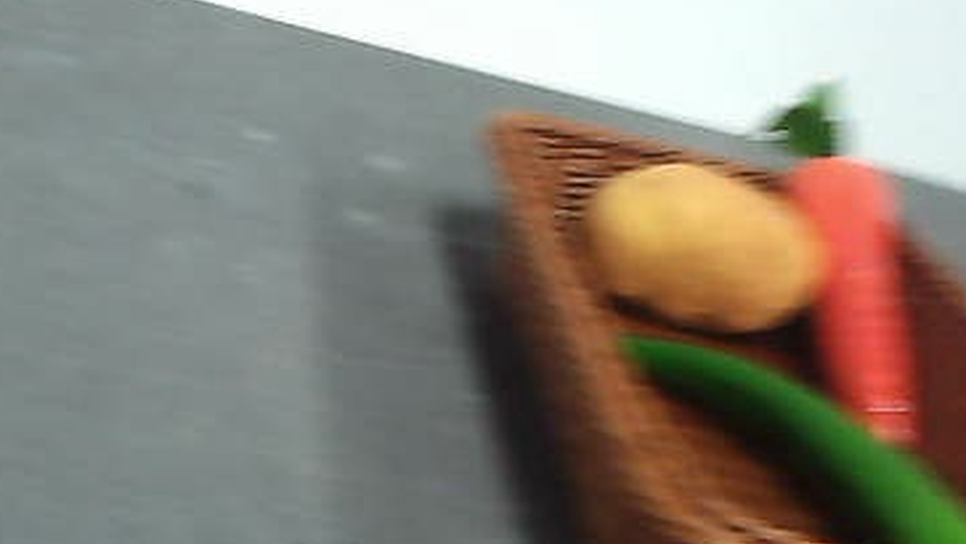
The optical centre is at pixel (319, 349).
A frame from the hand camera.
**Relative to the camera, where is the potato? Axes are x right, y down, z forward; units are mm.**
[142, -41, 462]

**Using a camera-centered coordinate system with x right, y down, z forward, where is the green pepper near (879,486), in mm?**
[172, 42, 372]

